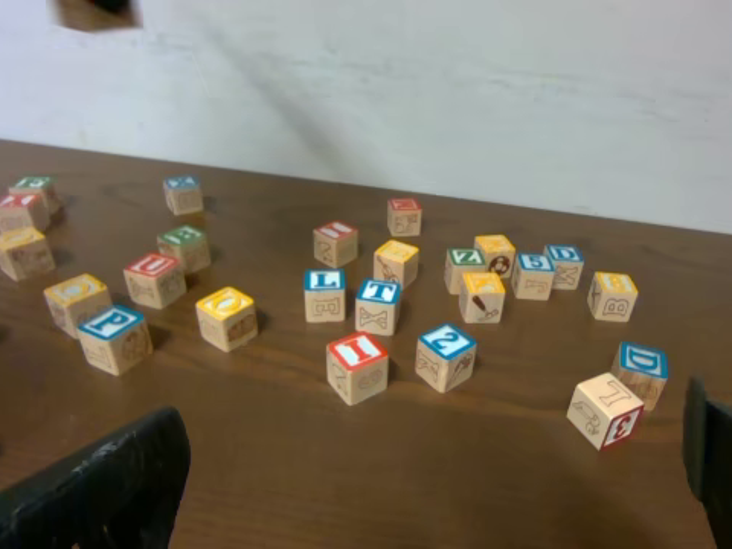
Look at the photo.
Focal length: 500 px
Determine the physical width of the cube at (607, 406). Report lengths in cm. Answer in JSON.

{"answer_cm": 4.4}

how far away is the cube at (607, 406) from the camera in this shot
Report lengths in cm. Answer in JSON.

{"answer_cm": 29.8}

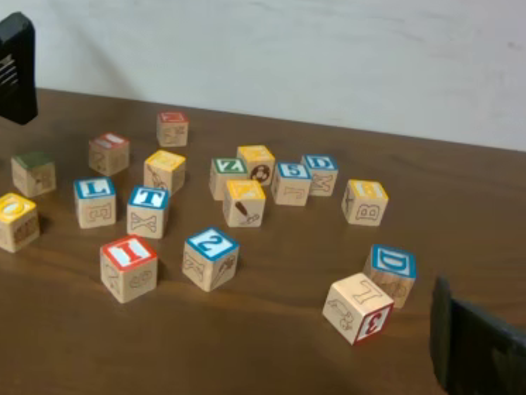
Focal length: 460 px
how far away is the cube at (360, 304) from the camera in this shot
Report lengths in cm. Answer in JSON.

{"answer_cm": 29.8}

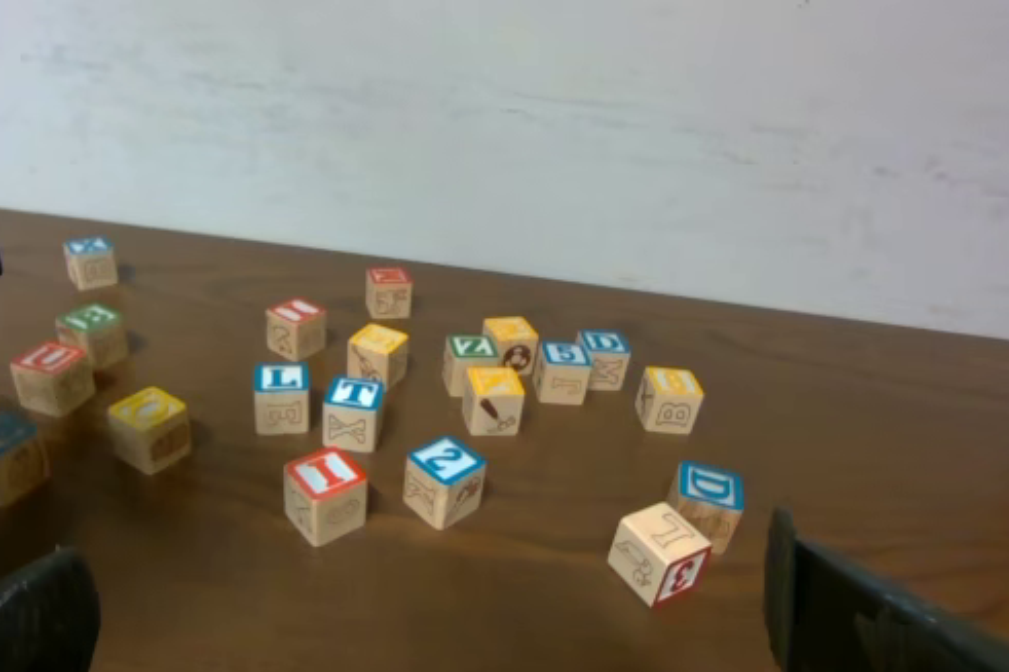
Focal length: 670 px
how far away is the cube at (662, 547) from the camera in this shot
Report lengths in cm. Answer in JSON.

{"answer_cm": 29.8}

